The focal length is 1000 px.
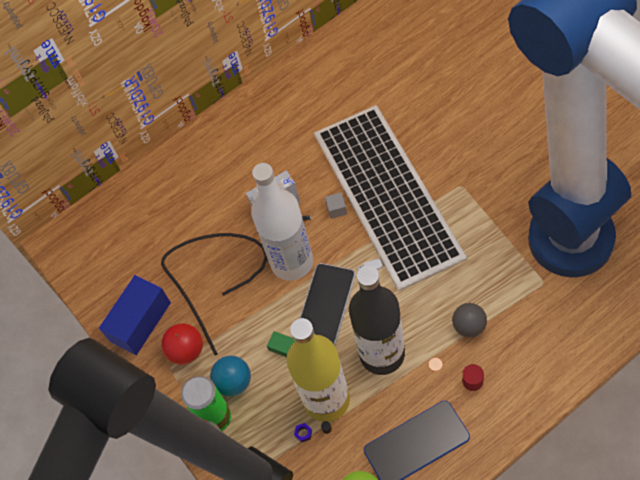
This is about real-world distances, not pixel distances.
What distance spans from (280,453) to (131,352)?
31.7cm

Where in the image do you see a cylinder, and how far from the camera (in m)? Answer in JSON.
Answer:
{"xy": [473, 377], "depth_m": 1.582}

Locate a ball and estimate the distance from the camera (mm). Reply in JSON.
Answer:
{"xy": [469, 320], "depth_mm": 1602}

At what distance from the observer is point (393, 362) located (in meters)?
1.598

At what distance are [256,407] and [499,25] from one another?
0.875 metres

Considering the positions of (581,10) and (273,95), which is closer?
(581,10)

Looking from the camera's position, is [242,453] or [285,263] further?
[285,263]

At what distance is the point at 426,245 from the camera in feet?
5.626

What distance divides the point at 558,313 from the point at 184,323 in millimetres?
619

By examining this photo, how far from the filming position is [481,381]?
5.181 feet

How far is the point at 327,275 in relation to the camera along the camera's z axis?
1721mm

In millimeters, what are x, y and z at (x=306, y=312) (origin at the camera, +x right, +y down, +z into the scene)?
(-23, 123, 1694)

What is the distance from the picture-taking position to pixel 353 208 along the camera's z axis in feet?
5.846

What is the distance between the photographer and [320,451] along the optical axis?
5.217 ft

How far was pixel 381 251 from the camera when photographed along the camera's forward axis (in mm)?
1723

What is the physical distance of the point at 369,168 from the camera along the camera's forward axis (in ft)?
5.914

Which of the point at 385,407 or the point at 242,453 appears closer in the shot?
the point at 242,453

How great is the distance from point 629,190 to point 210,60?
2.554 feet

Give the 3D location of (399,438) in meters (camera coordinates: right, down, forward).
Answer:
(0.125, 0.312, 1.576)
